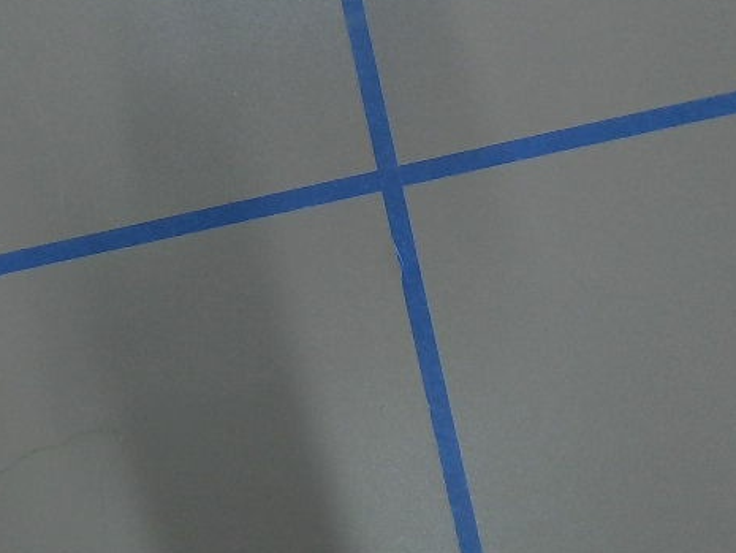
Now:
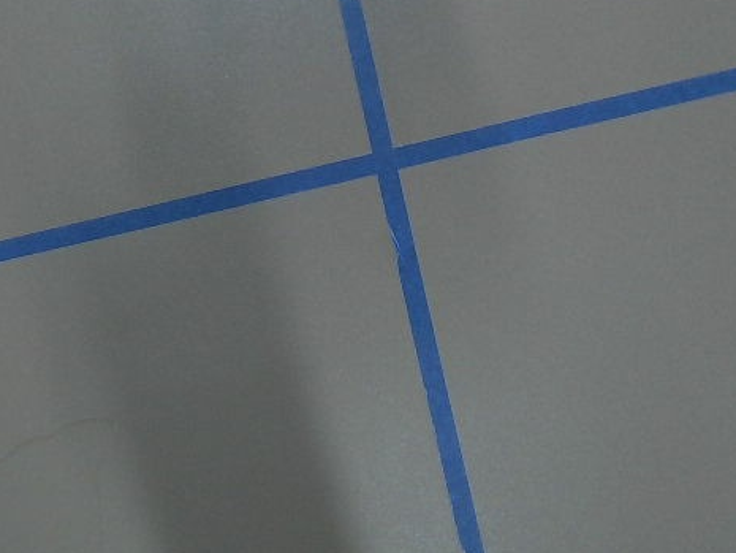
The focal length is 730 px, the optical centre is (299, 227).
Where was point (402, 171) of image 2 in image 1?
[407, 188]
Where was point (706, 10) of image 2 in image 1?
[705, 34]
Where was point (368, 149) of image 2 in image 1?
[373, 166]
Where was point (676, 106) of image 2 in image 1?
[675, 128]
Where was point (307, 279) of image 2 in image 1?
[313, 294]
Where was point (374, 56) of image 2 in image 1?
[380, 75]
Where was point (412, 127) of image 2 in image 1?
[417, 145]
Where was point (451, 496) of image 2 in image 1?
[453, 510]
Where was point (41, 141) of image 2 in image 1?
[51, 155]
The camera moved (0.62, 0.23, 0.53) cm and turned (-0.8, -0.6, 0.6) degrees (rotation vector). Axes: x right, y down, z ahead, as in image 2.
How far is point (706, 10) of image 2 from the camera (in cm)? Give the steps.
Match in image 1: (705, 34)
Lens distortion: small
With the camera's turn undone = (705, 34) rotated by (0.8, 0.6, -0.6) degrees = (715, 18)
Parallax in x = 715 − 706 = 9 px, too small to triangulate
Depth ≈ 33.2 cm
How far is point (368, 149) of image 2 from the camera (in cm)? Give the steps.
Match in image 1: (373, 166)
Lens distortion: small
With the camera's turn undone = (373, 166) rotated by (0.8, 0.6, -0.6) degrees = (380, 155)
Parallax in x = 380 − 368 = 12 px
Pixels from centre = 380 − 299 = 81 px
Depth = (focal length × move right − pixels from centre × move ahead) / parallax = (730 × 0.62 − 81 × 0.53) / 12 = (452.6 − 42.93) / 12 = 409.67 / 12 = 34.1 cm
